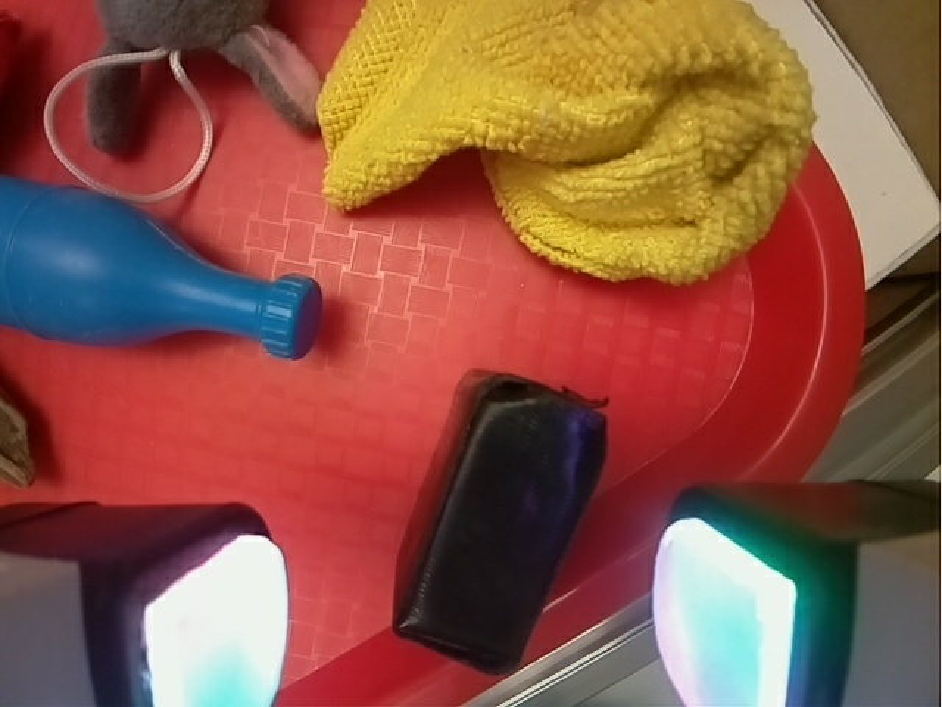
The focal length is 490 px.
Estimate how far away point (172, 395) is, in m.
0.121
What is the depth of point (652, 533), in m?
0.104
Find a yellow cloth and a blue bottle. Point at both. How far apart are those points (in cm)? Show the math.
Yellow cloth: pixel (639, 125), depth: about 8.1 cm
Blue bottle: pixel (96, 276), depth: about 9.3 cm
Gap in the image plane: about 10.5 cm
Depth gap = 9.3 - 8.1 = 1.2 cm
Distance = sqrt(gap in the image plane^2 + depth gap^2) = sqrt(10.5^2 + 1.2^2) = 10.6 cm
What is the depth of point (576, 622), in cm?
10.5
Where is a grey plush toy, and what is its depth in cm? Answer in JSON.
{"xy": [233, 28], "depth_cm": 9.8}
